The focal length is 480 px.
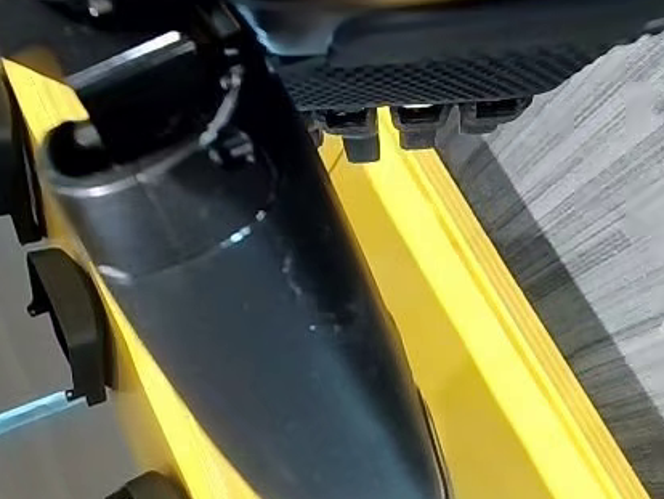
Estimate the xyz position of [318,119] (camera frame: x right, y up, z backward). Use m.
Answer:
(-0.003, 0.028, -0.105)

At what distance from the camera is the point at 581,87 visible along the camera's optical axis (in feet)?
2.27

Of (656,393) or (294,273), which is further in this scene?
(656,393)

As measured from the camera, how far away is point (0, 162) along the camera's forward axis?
2.005 feet

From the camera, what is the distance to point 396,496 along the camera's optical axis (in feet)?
0.27

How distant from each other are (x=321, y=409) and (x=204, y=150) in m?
0.04

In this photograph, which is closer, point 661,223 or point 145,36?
point 145,36

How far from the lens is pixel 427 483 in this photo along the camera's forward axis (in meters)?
0.09

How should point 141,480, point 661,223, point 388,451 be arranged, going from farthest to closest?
1. point 661,223
2. point 141,480
3. point 388,451

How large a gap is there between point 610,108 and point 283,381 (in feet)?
2.46

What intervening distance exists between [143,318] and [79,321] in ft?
1.81

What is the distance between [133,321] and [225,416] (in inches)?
0.75

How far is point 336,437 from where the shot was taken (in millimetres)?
72

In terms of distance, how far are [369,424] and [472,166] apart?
86.3 centimetres

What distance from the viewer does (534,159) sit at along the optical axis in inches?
30.43

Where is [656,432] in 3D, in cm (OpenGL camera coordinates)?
(49.4, -27.7, -69.0)

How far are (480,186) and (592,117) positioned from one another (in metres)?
0.23

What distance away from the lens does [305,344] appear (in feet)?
0.21

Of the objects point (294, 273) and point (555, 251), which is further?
point (555, 251)

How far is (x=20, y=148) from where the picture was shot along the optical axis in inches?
24.39

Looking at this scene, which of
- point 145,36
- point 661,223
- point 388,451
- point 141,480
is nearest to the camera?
point 145,36

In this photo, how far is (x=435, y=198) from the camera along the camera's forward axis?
0.67 m

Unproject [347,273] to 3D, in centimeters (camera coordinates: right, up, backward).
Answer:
(0.2, -0.3, -6.5)
